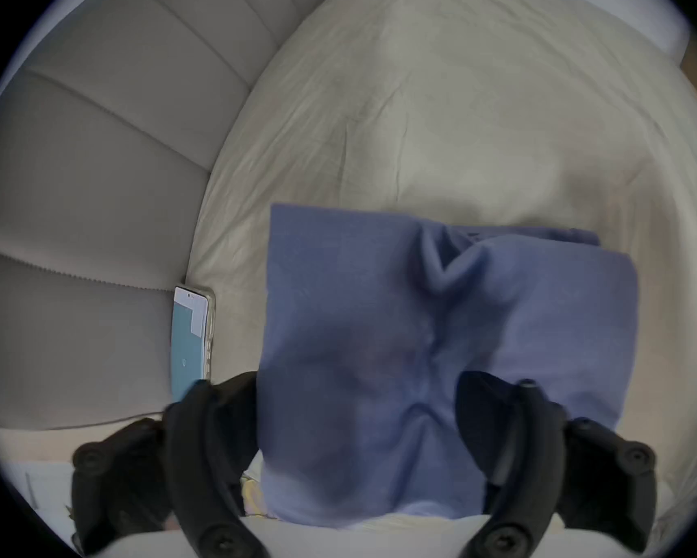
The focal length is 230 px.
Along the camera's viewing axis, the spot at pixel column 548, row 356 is 0.11 m out.
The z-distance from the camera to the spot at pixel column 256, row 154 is 0.24 m.
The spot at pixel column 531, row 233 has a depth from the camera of 0.12 m.
